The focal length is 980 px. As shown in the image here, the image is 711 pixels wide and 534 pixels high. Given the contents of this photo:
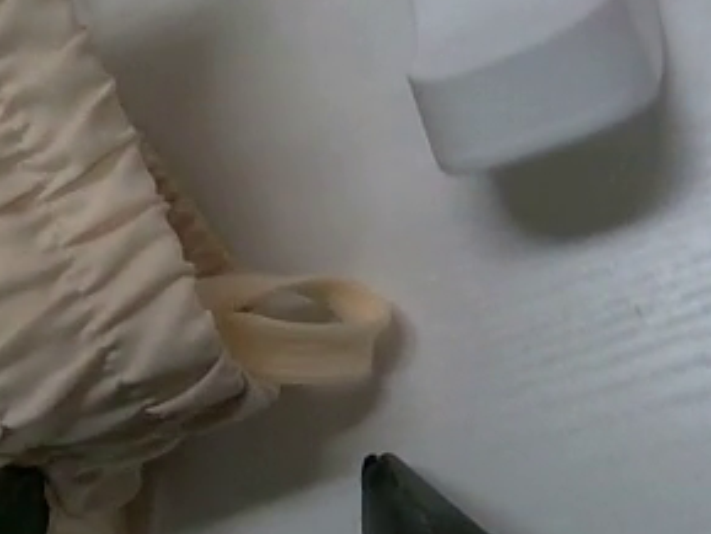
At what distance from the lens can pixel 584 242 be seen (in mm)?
147

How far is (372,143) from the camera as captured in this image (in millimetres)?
168

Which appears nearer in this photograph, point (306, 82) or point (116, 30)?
point (306, 82)

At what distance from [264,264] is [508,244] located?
0.145 ft

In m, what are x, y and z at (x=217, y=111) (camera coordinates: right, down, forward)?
(-0.026, -0.029, 0.186)

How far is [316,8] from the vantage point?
17.9cm

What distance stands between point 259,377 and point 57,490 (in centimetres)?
3.6

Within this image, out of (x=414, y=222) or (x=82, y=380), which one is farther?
(x=414, y=222)

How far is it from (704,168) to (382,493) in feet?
0.206

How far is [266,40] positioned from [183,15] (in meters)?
0.023

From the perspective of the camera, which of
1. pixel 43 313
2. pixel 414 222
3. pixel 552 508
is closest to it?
pixel 43 313

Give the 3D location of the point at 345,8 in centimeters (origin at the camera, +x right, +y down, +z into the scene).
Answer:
(-0.2, -4.5, 17.6)

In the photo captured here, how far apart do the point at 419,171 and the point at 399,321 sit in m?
0.025

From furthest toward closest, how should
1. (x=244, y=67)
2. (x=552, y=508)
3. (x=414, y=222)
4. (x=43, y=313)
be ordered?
(x=244, y=67), (x=414, y=222), (x=552, y=508), (x=43, y=313)

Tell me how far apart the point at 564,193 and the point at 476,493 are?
0.152 feet

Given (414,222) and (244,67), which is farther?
(244,67)

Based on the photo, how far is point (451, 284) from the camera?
0.509ft

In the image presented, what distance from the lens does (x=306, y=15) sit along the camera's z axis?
7.08 inches

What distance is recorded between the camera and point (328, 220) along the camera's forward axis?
16.9 centimetres

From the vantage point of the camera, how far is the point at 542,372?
0.145m

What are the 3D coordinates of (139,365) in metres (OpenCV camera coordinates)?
(-0.027, 0.012, 0.121)

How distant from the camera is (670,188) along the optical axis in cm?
14.3

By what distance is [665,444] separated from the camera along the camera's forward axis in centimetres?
13.6
